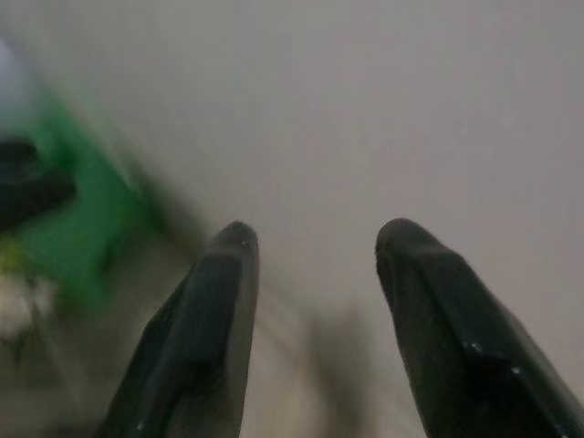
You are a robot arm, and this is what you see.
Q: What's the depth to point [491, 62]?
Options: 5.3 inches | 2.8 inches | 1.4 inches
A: 5.3 inches
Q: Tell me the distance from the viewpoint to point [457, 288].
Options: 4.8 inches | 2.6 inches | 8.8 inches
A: 2.6 inches
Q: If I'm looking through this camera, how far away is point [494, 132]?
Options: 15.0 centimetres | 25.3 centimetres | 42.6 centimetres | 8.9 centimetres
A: 15.0 centimetres
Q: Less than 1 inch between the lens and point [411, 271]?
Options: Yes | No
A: No
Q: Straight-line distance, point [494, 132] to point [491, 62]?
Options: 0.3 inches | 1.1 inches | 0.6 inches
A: 1.1 inches
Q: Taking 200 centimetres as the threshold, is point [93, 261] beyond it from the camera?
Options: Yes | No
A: No
